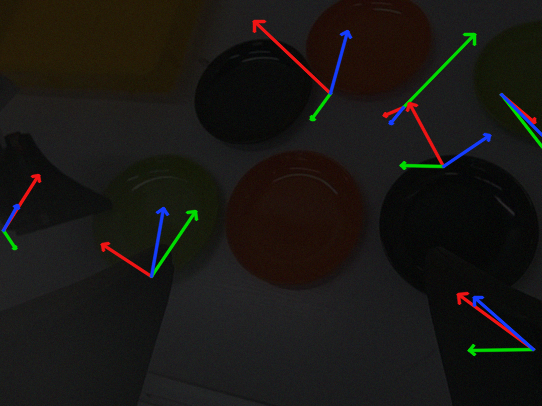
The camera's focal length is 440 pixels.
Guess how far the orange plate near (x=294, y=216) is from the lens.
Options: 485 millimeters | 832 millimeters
485 millimeters

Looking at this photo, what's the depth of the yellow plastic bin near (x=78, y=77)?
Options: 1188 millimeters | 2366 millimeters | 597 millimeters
597 millimeters

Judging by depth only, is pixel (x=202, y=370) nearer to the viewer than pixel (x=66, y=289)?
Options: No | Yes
No

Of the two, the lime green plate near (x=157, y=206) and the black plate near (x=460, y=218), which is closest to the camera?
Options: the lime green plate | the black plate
the black plate

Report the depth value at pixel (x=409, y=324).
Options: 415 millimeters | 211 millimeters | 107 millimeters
415 millimeters

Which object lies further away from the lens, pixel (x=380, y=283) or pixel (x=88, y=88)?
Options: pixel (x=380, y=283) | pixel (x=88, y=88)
pixel (x=88, y=88)

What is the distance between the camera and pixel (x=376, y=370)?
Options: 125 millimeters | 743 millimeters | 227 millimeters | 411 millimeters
411 millimeters

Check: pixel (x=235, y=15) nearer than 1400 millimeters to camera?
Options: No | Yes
Yes

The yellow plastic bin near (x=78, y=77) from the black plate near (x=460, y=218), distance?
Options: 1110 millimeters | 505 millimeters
505 millimeters

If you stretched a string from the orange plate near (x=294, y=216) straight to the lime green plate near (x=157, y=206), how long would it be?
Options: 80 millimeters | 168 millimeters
168 millimeters

